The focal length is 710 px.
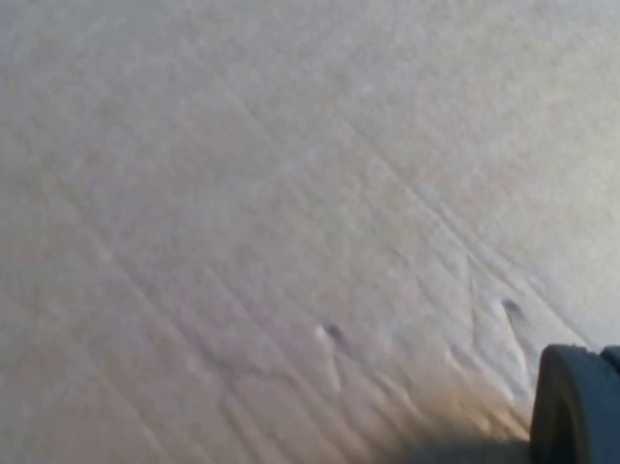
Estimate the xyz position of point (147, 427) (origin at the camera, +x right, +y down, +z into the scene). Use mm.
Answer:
(-22, 27, 99)

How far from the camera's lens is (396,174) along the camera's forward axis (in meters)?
0.132

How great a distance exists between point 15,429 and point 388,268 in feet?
0.201

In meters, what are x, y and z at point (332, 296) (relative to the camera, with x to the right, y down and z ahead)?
(0.004, 0.011, 0.115)

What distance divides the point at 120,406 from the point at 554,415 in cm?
6.2

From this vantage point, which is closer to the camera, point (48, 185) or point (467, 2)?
point (48, 185)

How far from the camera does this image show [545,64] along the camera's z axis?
0.514 feet

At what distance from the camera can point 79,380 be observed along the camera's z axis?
10.1 centimetres

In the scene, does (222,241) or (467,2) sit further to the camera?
(467,2)

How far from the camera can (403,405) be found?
0.351 ft

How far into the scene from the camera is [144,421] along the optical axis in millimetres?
99

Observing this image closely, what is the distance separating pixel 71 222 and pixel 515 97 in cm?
9.2

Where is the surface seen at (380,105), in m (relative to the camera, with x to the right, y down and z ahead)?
(0.014, -0.025, 0.141)

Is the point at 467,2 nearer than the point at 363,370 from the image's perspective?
No

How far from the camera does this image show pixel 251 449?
0.099 metres

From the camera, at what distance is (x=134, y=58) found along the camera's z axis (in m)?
0.135

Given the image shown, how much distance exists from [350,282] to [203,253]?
2.5 centimetres

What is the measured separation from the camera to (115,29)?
139 millimetres

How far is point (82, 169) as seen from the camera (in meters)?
0.120

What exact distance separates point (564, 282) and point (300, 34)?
0.236 feet
